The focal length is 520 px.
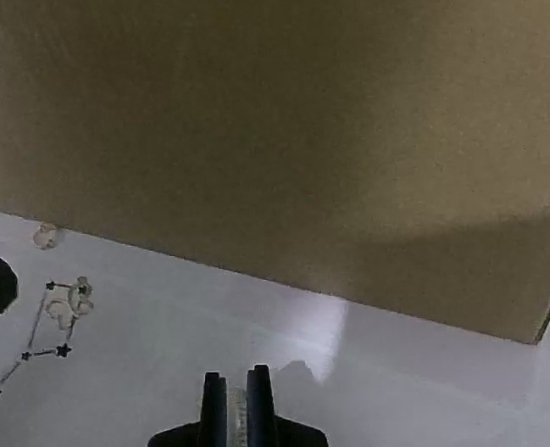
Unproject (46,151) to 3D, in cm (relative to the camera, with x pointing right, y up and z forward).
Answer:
(-7.6, 2.5, 16.1)

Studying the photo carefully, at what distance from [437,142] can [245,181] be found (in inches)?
2.05

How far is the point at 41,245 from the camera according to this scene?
0.191 meters

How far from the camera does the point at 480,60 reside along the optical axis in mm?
85

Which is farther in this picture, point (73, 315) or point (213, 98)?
point (73, 315)

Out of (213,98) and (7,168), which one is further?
(7,168)

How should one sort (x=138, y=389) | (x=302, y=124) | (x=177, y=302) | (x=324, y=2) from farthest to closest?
1. (x=177, y=302)
2. (x=138, y=389)
3. (x=302, y=124)
4. (x=324, y=2)

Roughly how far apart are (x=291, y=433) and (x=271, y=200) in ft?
0.209

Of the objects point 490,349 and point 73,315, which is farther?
point 73,315

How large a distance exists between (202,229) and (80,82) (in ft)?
0.188

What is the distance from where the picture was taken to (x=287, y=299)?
15.7 centimetres

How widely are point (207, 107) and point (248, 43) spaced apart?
2.3cm

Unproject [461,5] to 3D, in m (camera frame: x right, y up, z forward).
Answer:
(0.032, 0.037, 0.079)

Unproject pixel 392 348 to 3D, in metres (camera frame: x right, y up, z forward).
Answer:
(0.033, -0.034, 0.138)

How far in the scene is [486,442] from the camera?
10.9cm

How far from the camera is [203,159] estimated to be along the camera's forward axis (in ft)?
0.437

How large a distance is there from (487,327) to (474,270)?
0.072ft

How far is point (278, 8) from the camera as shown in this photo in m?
0.093

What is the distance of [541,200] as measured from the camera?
0.101 meters

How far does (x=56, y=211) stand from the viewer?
7.43 inches

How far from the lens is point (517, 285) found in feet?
0.392

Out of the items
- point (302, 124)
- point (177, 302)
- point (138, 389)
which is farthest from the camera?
point (177, 302)

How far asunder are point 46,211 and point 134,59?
0.101 m
